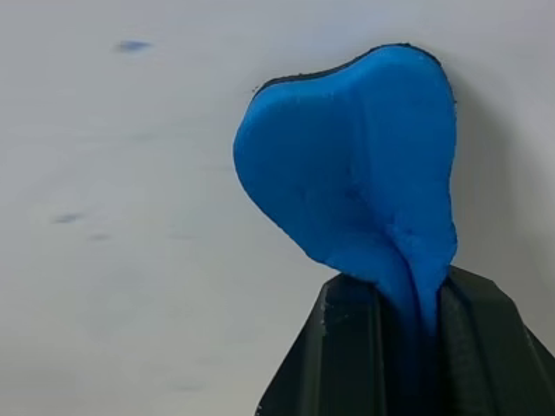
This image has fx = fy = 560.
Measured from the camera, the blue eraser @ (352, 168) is 8.4 cm away.
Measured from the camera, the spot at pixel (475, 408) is 6.4 cm away.
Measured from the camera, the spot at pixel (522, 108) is 9.0 cm away.
